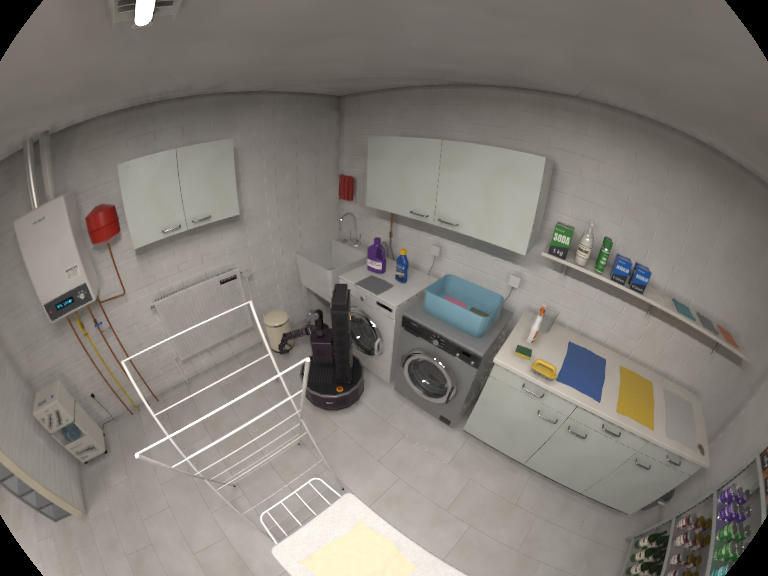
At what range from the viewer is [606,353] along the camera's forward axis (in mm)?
1315

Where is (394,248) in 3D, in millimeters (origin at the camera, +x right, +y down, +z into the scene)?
(95, -359, 2423)

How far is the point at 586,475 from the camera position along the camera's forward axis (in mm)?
1091

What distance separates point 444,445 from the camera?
1.737 metres

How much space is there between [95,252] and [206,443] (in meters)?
1.653

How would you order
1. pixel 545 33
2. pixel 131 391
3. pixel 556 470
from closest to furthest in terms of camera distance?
pixel 545 33 → pixel 556 470 → pixel 131 391

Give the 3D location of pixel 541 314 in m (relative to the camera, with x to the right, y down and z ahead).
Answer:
(0.879, 0.148, 1.320)

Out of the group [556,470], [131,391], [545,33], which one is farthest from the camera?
[131,391]

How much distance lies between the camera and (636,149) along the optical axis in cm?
86.9

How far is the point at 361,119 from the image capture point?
82.61 inches

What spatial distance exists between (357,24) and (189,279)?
2.086 meters

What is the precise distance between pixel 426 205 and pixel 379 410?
5.206 feet

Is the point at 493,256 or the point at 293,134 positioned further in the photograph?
the point at 293,134

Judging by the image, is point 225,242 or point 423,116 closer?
point 423,116

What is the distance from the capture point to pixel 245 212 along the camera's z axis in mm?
1987

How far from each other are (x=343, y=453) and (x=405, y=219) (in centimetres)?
190.7

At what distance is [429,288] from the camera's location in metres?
1.764

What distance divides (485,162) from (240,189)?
1.818 meters

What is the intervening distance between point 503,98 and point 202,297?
2639 mm

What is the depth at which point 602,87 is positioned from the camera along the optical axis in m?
0.701

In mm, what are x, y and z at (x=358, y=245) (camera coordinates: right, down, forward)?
(-257, -429, 2682)

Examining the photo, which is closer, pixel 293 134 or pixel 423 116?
pixel 423 116

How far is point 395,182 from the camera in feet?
5.752
